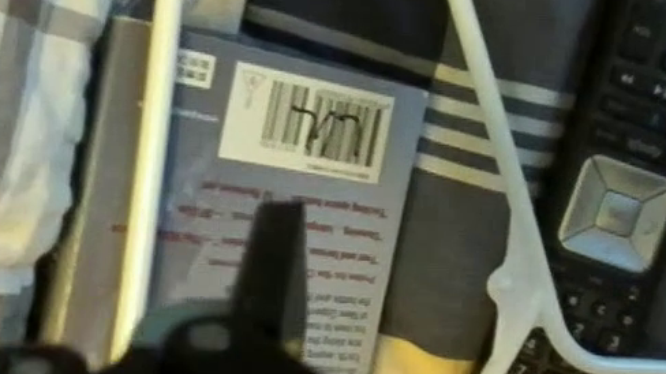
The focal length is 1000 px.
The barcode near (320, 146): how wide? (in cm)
2.1 cm.
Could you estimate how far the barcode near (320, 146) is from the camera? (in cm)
30.9 cm.
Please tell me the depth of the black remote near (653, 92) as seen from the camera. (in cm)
33.2 cm.
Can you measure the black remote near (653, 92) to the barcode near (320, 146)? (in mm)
113 mm.
